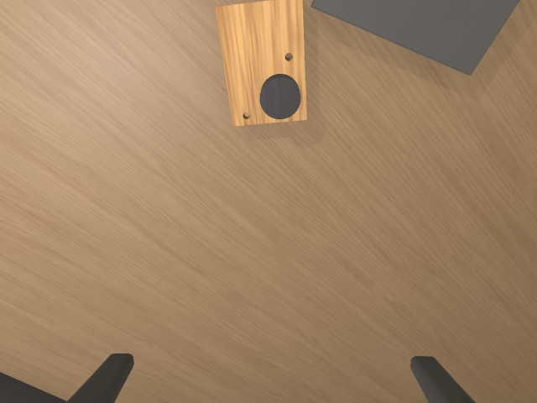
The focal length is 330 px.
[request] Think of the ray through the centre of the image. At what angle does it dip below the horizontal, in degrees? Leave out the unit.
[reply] 59
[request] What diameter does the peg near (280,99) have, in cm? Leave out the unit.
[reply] 3.3
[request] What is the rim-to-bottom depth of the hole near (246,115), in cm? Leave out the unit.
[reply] 0.8
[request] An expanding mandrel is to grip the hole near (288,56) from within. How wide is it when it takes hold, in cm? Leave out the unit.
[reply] 0.6
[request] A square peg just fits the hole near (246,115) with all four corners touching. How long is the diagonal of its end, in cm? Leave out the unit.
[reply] 0.6
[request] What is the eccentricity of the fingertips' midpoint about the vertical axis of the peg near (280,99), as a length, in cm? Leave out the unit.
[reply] 2.1
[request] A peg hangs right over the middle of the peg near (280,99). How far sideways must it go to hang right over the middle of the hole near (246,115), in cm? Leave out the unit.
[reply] 3.4
